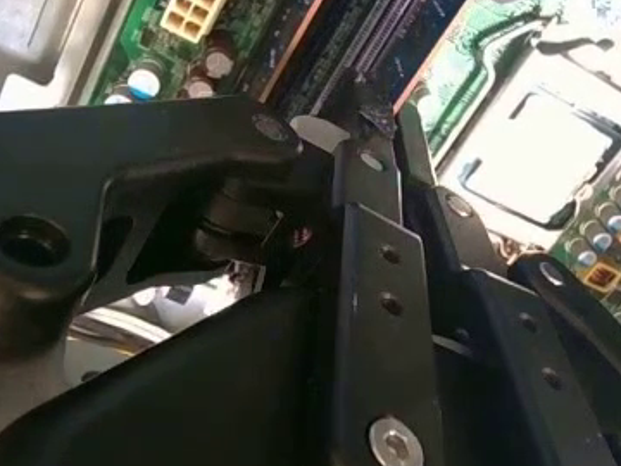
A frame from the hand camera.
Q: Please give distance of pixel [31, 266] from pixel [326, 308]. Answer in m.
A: approx. 0.03 metres
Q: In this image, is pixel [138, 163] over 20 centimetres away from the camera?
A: no
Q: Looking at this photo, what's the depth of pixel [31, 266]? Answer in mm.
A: approx. 70 millimetres
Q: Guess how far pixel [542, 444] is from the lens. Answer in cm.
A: approx. 7 centimetres
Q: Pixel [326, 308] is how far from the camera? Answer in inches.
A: approx. 3 inches
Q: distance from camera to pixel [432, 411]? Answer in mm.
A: approx. 73 millimetres
